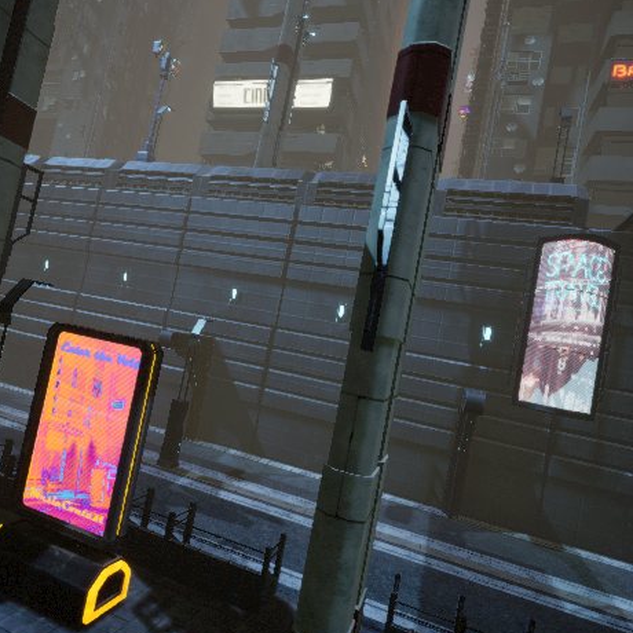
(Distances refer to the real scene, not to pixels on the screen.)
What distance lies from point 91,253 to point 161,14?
138ft

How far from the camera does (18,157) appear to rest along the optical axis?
11479mm

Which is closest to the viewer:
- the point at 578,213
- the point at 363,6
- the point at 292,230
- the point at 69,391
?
the point at 578,213

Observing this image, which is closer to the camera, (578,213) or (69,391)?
(578,213)

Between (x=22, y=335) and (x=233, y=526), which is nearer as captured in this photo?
(x=233, y=526)

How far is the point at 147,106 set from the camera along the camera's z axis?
169ft

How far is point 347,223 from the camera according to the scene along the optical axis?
20223mm

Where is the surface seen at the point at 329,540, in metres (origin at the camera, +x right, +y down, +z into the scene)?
(0.18, 3.23, 6.32)

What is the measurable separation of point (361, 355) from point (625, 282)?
49.4 feet

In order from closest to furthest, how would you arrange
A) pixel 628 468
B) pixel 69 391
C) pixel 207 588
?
pixel 207 588
pixel 628 468
pixel 69 391

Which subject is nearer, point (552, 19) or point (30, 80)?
point (30, 80)

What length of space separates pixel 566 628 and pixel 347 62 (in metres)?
36.0

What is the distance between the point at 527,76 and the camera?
29427 mm

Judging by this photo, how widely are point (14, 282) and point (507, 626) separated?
28573 mm

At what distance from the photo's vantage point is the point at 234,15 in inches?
1484

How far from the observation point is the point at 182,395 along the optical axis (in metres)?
21.7

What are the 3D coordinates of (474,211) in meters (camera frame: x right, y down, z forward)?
(6.80, -4.56, 19.42)

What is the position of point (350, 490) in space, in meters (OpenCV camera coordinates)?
(0.47, 2.51, 6.33)

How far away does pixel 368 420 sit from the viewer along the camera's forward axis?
6.45 meters

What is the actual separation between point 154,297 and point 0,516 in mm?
13980

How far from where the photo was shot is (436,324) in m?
18.8

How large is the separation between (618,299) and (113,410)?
2341cm

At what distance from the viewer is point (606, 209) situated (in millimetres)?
26118
